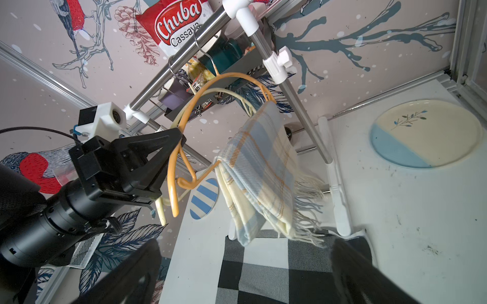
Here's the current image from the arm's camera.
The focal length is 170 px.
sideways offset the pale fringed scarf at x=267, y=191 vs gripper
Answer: right: 1.5 in
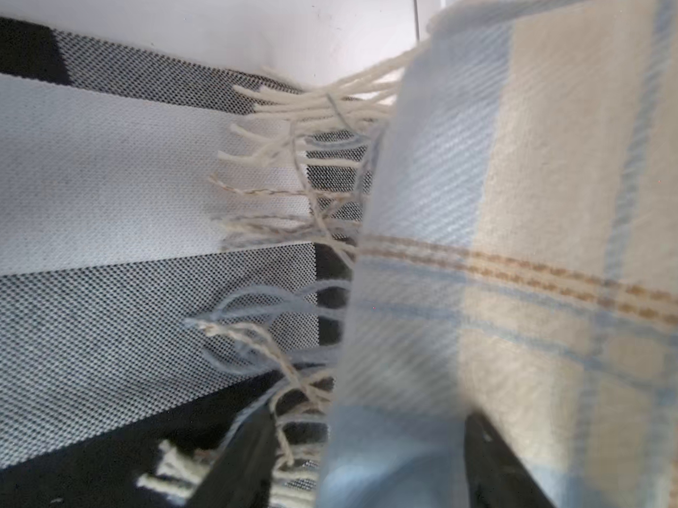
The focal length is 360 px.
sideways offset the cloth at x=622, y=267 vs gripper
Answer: right: 2.3 in
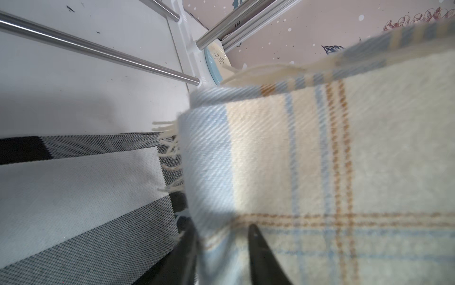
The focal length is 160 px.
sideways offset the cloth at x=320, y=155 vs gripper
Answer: right: 1.9 in
